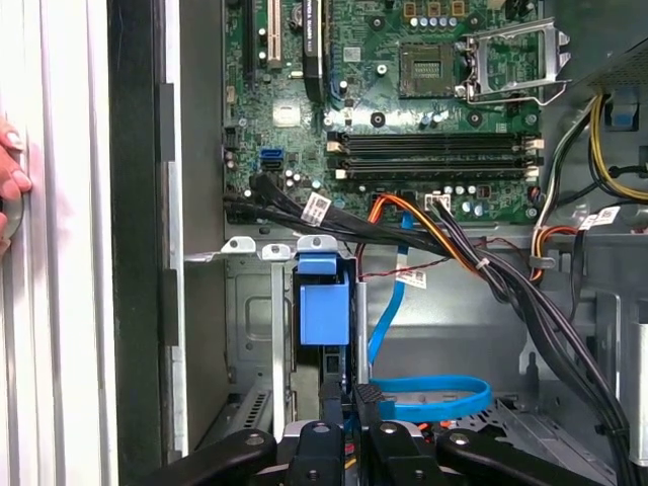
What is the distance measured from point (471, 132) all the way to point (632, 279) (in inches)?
6.04

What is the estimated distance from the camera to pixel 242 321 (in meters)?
0.331

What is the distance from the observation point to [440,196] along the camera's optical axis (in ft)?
0.951

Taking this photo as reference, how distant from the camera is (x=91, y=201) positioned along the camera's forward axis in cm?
33.9

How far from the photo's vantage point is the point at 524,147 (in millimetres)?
297

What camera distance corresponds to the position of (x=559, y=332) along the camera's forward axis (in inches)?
9.26

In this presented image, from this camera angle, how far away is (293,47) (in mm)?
312

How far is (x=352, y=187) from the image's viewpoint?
0.312 metres

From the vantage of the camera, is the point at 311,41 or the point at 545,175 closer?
the point at 311,41

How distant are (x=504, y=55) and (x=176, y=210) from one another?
0.922ft

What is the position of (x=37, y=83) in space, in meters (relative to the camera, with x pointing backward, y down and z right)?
(-0.338, -0.140, -0.241)

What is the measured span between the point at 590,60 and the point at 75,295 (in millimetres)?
427

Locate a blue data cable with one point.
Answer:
(446,410)

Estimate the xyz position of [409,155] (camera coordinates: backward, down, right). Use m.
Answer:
(-0.307, -0.070, 0.067)

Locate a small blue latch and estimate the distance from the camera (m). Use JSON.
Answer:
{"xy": [321, 305], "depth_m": 0.175}

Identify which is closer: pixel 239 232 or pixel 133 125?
pixel 133 125

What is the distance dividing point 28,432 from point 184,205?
1.038ft

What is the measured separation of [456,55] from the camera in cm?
31.0

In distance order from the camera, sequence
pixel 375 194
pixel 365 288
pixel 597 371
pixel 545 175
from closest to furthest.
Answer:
pixel 365 288
pixel 597 371
pixel 375 194
pixel 545 175
